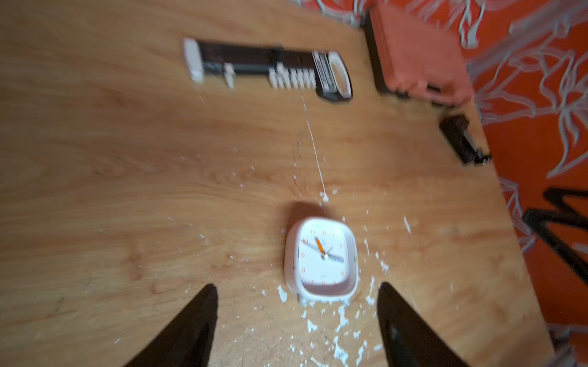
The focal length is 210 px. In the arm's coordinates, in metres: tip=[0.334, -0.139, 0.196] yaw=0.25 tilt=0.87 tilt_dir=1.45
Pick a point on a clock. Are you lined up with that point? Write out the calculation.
Clock: at (321, 269)
Spot straight below the gripper: (240, 268)
Gap right in the image ≈ 0.093 m
Gap up in the image ≈ -0.002 m
Image right, in the arm's axes = (cos(yaw), sin(yaw)) = (cos(0.25), sin(0.25)) = (0.969, 0.247)
Image up, in the arm's axes = (-sin(yaw), cos(yaw)) = (-0.247, 0.969)
Move = gap right · image right + gap up · image up = 0.093 · (0.969, 0.247) + (-0.002) · (-0.247, 0.969) = (0.091, 0.021) m
Target = tip + move = (0.334, -0.139) + (0.091, 0.021) = (0.425, -0.118) m
Distance to move = √(0.091² + 0.021²) = 0.093 m
Lined up (within 0.02 m)? 0.093 ≥ 0.02, so no
